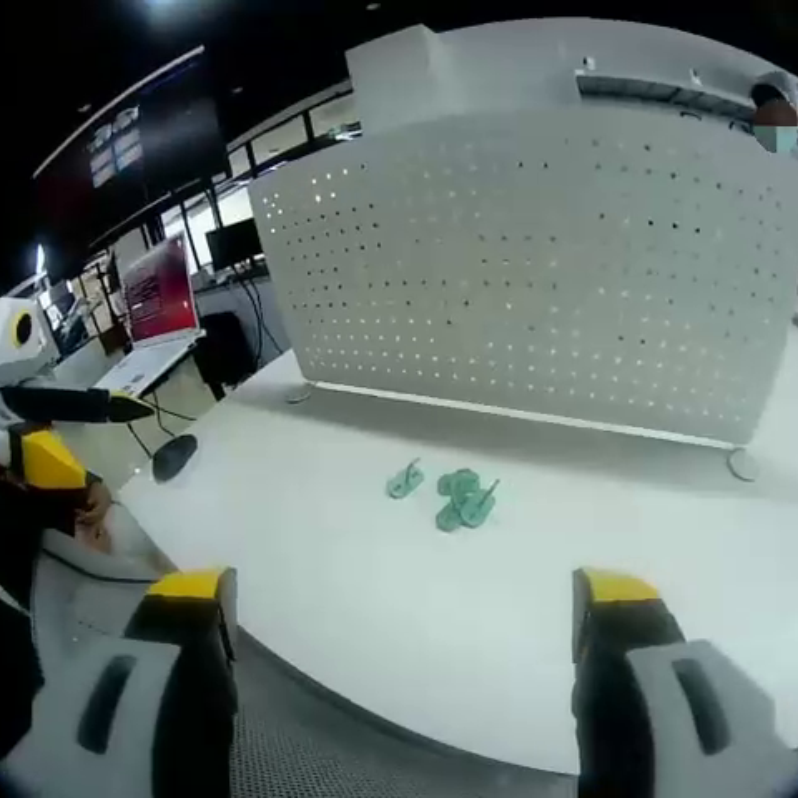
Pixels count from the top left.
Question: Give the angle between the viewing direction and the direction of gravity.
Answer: Approximately 58°

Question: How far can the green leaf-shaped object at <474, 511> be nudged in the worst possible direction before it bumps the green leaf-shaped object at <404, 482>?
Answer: Approximately 6.2 cm

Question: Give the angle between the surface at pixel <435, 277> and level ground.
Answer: Approximately 89°

